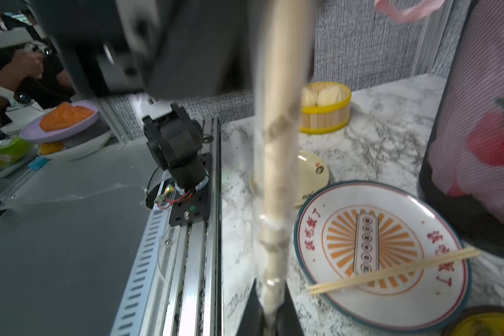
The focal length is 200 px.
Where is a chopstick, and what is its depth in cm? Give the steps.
Position in the image: (458, 255)
Opposite edges: (309, 291), (479, 250)
Apparent span = √((479 − 309)² + (291 − 250)²) = 175 px
Actual span ≈ 19.7 cm
Distance from the camera = focal length × actual span ÷ apparent span = 200 × 19.7 ÷ 175 = 22.5 cm
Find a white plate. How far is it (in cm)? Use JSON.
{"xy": [90, 146], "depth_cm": 60.0}
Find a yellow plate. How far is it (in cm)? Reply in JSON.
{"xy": [494, 333], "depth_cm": 19.2}
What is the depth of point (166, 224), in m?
0.367
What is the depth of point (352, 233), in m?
0.293
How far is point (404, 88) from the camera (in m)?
0.633
